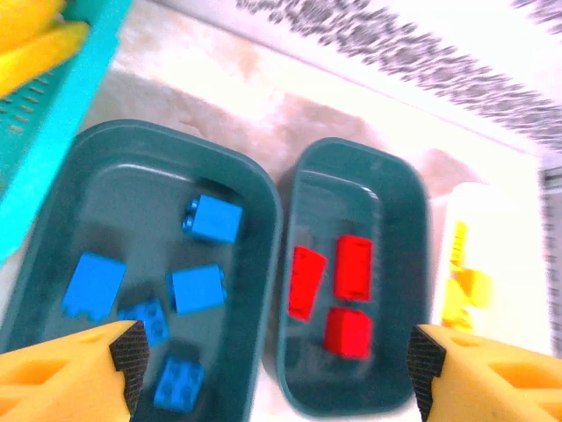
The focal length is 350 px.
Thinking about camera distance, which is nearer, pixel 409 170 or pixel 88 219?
pixel 88 219

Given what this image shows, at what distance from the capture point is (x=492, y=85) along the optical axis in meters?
0.417

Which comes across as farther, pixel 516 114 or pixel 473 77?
pixel 516 114

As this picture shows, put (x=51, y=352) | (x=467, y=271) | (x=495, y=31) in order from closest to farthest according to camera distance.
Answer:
(x=51, y=352), (x=495, y=31), (x=467, y=271)

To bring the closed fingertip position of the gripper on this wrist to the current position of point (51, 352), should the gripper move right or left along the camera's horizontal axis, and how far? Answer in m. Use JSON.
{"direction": "left", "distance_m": 0.048}

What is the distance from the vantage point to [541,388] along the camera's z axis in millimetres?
67

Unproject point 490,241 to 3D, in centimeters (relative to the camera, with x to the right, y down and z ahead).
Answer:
(29.7, 3.8, 47.2)

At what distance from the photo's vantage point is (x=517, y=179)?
0.562 m

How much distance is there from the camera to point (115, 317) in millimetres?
275

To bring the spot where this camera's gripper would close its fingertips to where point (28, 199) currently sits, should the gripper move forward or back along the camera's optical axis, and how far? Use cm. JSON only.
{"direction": "forward", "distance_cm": 8.1}

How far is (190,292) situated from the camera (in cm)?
27.3

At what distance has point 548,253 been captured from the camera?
2.077ft

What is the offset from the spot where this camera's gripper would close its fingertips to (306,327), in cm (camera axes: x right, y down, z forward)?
(3.1, 8.1, 25.6)

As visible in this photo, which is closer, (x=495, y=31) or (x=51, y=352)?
(x=51, y=352)

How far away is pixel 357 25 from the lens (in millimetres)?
344

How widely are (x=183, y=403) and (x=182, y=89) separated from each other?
0.902 ft

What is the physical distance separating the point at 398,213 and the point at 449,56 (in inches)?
7.08

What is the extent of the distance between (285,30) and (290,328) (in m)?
0.304

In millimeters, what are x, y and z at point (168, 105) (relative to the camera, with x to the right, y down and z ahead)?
(-100, -101, 322)

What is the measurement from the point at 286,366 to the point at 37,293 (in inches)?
8.73

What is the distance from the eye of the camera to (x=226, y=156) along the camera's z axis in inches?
10.77

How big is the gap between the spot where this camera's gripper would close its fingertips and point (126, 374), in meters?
0.039

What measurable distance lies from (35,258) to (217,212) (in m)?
0.131

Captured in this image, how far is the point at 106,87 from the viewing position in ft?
0.985

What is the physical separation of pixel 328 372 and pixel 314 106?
289 millimetres

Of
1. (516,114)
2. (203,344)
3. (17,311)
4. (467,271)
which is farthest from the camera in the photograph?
(516,114)

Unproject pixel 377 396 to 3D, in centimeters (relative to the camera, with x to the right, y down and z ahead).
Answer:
(9.4, 16.9, 31.6)
